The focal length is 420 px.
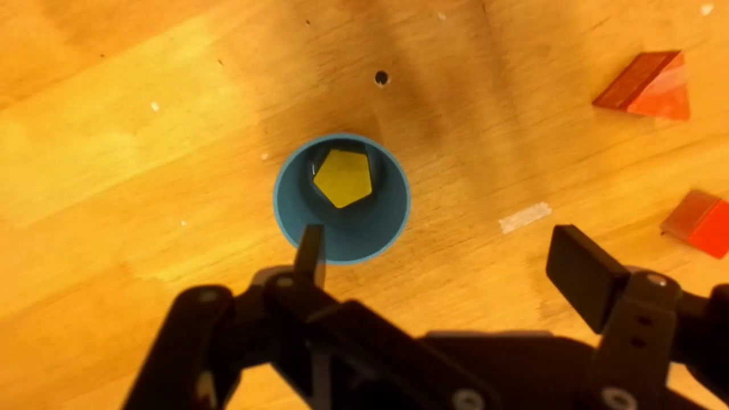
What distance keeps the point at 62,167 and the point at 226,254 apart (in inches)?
5.50

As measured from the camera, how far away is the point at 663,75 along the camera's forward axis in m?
0.274

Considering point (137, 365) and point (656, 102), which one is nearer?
point (656, 102)

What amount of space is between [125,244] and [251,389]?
174 millimetres

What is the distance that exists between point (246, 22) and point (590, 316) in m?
0.280

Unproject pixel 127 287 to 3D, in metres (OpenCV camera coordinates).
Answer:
(-0.201, 0.068, 0.352)

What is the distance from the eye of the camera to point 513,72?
0.306m

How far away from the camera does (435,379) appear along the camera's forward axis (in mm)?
72

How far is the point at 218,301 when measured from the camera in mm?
103

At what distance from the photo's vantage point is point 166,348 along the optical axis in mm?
88

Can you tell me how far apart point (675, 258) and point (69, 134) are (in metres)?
0.487

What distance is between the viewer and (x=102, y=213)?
334 mm

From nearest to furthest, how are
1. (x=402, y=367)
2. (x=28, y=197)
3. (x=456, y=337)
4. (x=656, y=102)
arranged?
(x=402, y=367) < (x=456, y=337) < (x=656, y=102) < (x=28, y=197)

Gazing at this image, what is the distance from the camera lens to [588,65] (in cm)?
30.3

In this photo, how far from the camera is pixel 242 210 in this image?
0.335 metres

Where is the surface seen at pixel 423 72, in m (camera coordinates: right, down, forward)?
(0.042, -0.098, 0.304)

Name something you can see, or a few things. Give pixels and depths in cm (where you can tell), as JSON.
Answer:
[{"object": "yellow block", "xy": [342, 178], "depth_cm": 31.5}, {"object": "blue cup", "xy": [370, 234]}]

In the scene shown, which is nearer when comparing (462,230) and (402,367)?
(402,367)
